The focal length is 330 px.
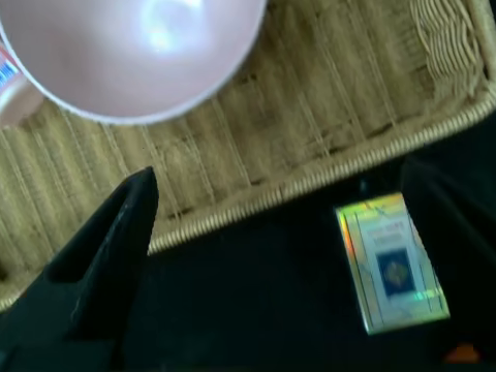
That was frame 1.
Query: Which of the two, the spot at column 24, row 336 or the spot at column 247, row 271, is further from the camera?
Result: spot at column 247, row 271
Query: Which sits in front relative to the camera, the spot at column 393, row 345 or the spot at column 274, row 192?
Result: spot at column 274, row 192
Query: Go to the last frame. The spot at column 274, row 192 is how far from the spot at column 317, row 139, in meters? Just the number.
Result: 0.072
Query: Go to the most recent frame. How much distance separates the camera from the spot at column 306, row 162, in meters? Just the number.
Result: 0.245
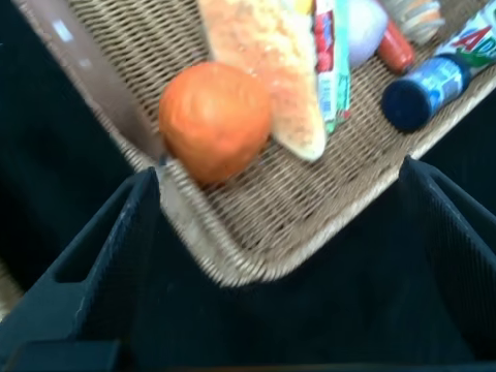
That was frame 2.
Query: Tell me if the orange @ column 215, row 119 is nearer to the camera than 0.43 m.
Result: Yes.
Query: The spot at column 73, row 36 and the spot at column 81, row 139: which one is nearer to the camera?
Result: spot at column 73, row 36
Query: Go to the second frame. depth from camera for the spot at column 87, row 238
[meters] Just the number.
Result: 0.086
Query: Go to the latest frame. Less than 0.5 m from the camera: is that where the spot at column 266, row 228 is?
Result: Yes.
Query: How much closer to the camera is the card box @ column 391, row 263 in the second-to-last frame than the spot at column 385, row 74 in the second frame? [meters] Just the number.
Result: 0.102
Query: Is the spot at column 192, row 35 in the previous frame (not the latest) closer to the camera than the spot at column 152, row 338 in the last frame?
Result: No.
